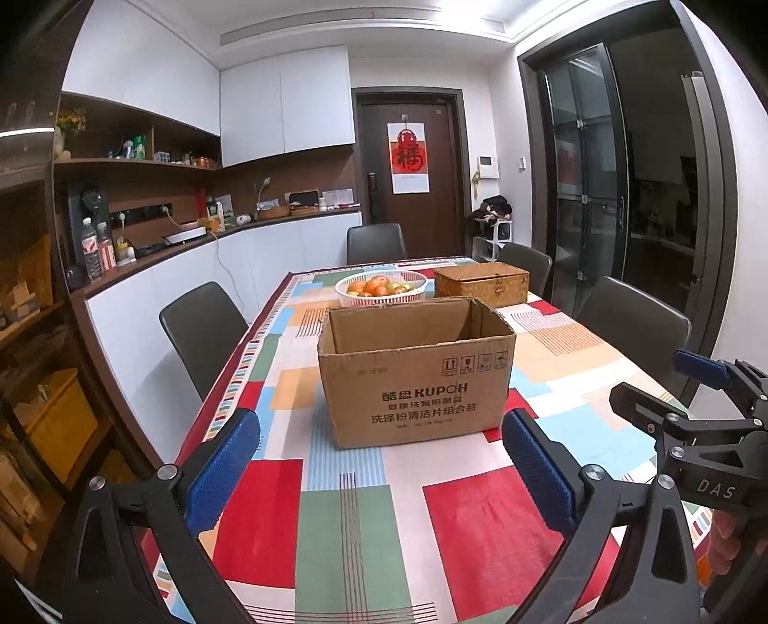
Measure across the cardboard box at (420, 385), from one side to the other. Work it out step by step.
Real size: about 20.3 cm
Edges: (413, 302), (425, 440)
Size in pixels = sqrt((425 - 413)^2 + (440 - 302)^2) = 139 px
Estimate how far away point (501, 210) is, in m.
2.192
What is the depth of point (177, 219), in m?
1.623
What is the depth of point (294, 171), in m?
2.077
